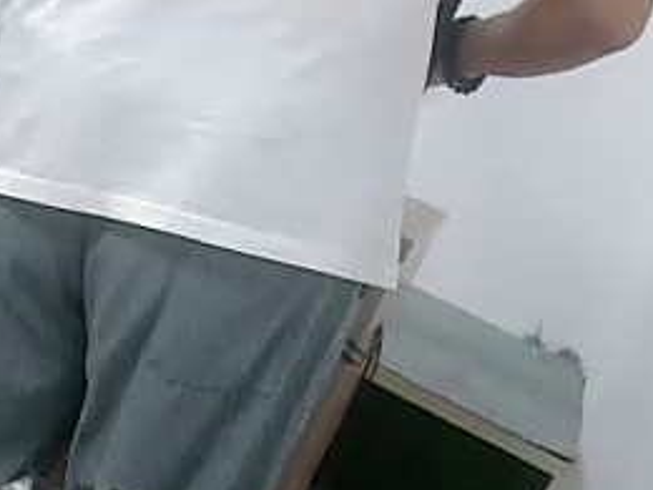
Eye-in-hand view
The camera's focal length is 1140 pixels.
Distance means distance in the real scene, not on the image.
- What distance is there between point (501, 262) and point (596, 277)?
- Just about 15 cm.
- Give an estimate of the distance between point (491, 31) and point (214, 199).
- Estimated: 33 cm.
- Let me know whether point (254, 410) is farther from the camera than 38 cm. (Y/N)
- Y
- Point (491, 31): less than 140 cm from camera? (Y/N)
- Y
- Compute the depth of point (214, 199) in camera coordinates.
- Looks like 81 cm.
